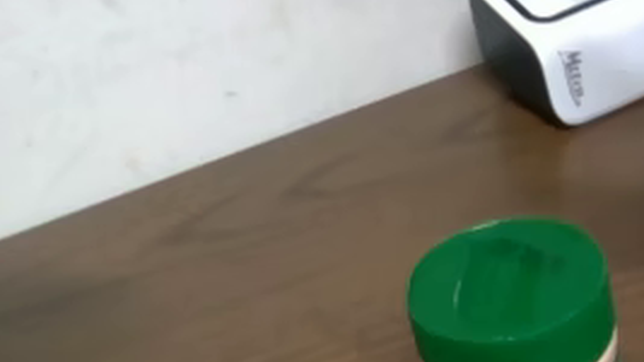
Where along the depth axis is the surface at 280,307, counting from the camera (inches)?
16.6 inches
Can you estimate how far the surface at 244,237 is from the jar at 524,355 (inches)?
11.6 inches
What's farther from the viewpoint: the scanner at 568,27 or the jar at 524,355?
The scanner
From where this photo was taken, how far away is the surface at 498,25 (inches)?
20.2 inches
